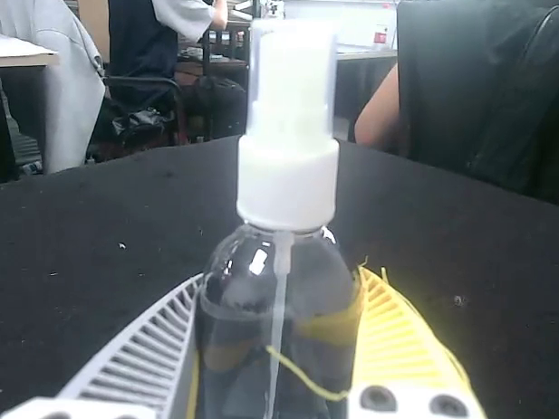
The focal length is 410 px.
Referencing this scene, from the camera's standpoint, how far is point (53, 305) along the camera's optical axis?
217mm

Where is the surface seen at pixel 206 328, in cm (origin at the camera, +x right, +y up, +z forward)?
(-1.8, -2.9, 10.1)

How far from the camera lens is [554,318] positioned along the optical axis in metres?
0.239

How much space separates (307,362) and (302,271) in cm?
2.1

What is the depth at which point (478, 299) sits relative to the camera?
25.0 cm

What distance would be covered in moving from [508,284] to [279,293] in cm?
22.6

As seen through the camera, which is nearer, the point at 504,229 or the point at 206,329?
the point at 206,329

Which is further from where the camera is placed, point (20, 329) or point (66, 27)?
point (66, 27)

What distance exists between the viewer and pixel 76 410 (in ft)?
0.231

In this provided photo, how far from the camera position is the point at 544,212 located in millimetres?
368

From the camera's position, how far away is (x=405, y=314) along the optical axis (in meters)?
0.102

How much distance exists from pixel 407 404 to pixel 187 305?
0.057 m

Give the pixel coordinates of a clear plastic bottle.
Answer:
(265, 290)

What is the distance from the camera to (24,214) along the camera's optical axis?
0.976 ft

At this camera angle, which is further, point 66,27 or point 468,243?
point 66,27

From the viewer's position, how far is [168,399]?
82 millimetres

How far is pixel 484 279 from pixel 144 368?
24.2 cm

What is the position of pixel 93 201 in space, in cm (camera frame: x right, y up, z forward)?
(-14.7, 0.6, 32.5)
